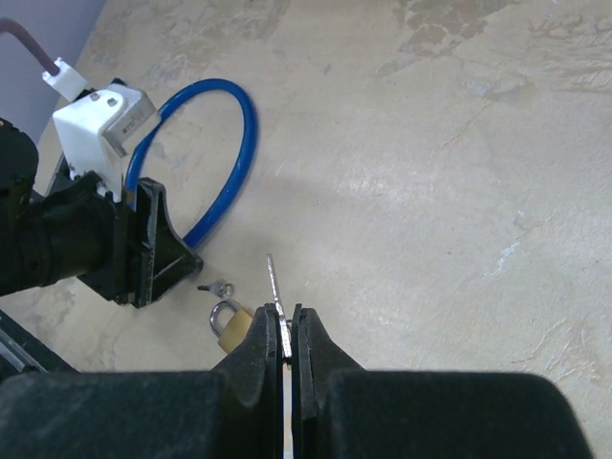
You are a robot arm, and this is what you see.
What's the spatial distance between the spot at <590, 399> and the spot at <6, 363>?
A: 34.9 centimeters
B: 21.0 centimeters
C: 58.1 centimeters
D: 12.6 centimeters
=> C: 58.1 centimeters
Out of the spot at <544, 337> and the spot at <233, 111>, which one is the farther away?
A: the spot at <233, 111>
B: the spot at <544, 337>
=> A: the spot at <233, 111>
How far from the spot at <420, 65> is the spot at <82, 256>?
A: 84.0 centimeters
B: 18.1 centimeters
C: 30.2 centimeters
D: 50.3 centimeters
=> C: 30.2 centimeters
